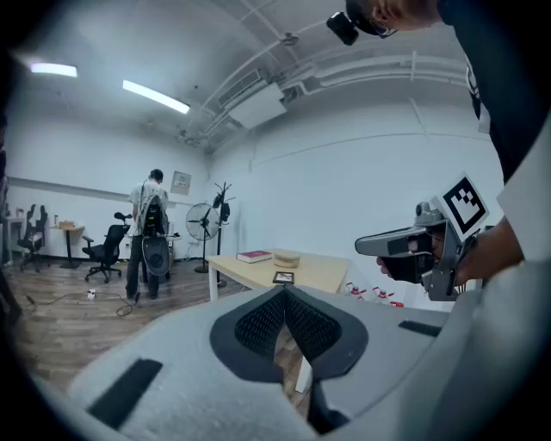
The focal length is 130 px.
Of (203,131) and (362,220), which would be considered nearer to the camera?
(362,220)

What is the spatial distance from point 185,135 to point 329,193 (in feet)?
9.931

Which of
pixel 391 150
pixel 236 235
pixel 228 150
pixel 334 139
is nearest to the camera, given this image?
pixel 391 150

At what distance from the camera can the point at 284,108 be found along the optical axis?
5.298 ft

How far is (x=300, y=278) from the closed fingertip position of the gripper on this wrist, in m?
0.675

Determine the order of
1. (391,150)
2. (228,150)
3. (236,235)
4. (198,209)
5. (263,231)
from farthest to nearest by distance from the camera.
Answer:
(228,150) → (198,209) → (236,235) → (263,231) → (391,150)

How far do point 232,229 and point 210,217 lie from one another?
68.7 centimetres

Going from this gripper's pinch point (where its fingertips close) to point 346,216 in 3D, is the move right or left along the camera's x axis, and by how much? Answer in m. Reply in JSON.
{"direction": "right", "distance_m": 0.709}

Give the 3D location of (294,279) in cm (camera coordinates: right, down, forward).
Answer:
(8.4, 32.6, 67.7)

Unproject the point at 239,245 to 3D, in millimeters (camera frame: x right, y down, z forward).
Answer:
(-690, 452, 2224)

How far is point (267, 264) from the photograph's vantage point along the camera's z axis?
952mm

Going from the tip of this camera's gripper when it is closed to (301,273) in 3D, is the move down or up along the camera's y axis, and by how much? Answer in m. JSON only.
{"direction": "down", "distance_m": 0.292}

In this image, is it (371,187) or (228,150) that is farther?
(228,150)

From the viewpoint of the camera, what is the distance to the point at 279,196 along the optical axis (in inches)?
71.76

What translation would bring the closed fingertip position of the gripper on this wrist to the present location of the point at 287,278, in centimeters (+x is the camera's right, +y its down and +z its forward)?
(3.9, 27.3, 58.2)

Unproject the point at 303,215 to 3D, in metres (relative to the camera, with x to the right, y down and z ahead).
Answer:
(0.304, -0.057, 1.581)

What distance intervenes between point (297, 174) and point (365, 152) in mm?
879

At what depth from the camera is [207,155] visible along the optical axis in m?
3.155

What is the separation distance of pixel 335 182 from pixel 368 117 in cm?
97.8

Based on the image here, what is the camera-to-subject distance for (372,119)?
1131 millimetres

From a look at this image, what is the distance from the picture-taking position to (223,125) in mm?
2276

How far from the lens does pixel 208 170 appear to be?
10.709 feet

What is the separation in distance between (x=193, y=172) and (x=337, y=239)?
3.580 metres

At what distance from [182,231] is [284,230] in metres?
2.725

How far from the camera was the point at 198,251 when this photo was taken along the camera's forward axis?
10.318 feet

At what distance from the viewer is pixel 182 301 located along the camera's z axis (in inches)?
49.37

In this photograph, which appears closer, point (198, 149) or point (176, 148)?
point (176, 148)
